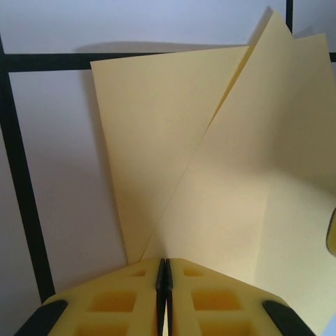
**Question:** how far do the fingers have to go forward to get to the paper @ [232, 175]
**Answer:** The paper @ [232, 175] is 2.0 centimeters ahead.

